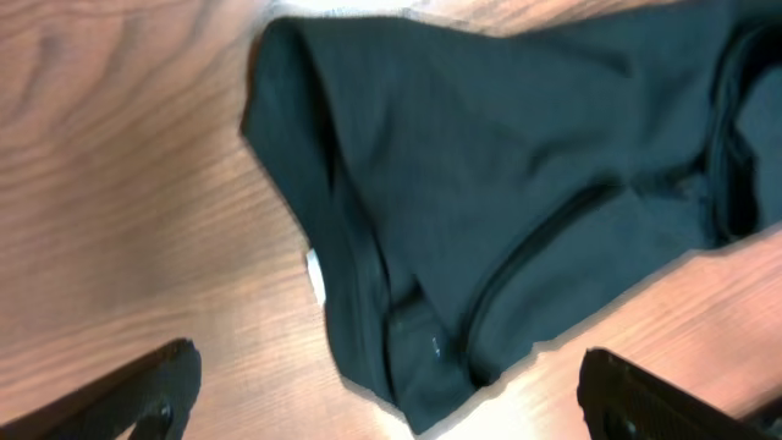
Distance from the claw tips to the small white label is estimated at 0.127 m.
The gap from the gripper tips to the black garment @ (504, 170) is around 0.157 m.
